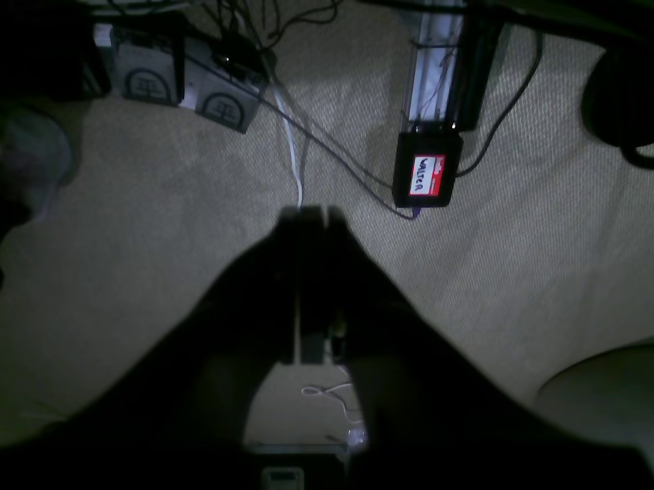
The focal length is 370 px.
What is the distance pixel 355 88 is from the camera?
0.633 meters

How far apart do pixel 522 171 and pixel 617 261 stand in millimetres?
363

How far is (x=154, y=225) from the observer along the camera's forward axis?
2.625 feet

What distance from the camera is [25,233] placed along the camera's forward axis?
81.6 cm

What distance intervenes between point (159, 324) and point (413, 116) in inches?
33.27

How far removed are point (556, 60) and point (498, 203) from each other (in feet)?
0.887

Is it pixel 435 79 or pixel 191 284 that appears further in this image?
pixel 191 284

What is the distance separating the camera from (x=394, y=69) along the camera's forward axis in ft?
2.021

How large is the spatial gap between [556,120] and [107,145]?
0.827 m

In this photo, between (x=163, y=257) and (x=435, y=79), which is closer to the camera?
(x=435, y=79)

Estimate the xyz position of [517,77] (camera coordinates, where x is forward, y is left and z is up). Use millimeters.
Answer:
(633, -315, 279)

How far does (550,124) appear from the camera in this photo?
0.683 meters

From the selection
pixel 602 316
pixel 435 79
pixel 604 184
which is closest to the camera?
pixel 435 79

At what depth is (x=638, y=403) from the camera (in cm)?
93.2

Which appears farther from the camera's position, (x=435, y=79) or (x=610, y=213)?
(x=610, y=213)

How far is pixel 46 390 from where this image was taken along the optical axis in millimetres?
1229

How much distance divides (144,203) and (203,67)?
1.074 ft

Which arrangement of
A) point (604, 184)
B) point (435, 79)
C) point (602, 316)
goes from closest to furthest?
point (435, 79) → point (604, 184) → point (602, 316)

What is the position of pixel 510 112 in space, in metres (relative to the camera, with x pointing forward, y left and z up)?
(0.670, -0.322, 0.233)

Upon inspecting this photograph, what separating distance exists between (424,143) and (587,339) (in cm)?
81.7

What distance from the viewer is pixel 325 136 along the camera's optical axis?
0.686m

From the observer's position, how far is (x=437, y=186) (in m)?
0.648

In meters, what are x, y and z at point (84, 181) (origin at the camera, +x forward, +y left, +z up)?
(0.731, 0.498, 0.130)
